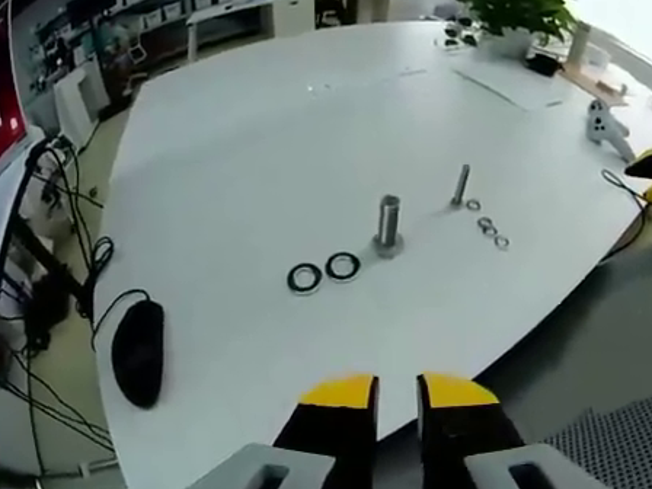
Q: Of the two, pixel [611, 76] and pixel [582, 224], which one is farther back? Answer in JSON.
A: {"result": "pixel [611, 76]"}
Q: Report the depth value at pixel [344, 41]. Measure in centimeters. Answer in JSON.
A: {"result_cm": 85.5}
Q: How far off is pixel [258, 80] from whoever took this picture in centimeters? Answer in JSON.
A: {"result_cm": 67.1}
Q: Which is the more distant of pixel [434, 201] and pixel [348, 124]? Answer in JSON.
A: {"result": "pixel [348, 124]"}
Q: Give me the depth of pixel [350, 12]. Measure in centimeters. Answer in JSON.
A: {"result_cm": 323.8}
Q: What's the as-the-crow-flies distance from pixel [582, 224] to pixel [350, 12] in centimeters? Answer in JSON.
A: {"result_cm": 421.7}
